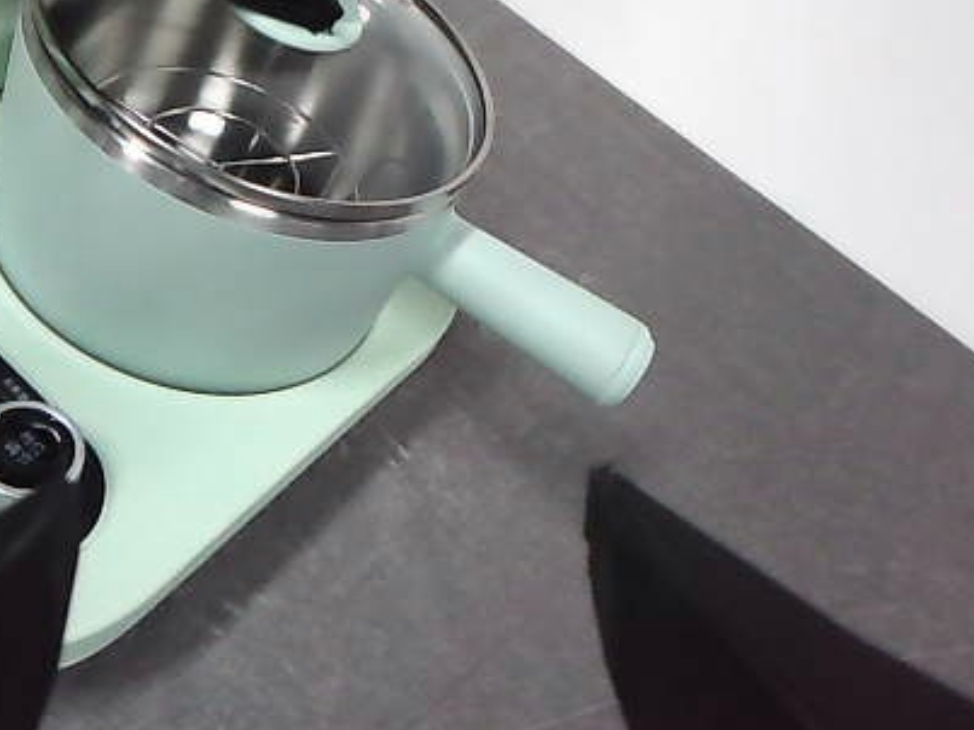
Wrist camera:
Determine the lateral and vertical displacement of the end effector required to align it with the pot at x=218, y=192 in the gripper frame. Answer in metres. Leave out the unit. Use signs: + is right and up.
(-0.032, -0.022)
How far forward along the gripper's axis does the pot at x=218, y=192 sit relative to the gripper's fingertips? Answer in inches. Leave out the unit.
7.2
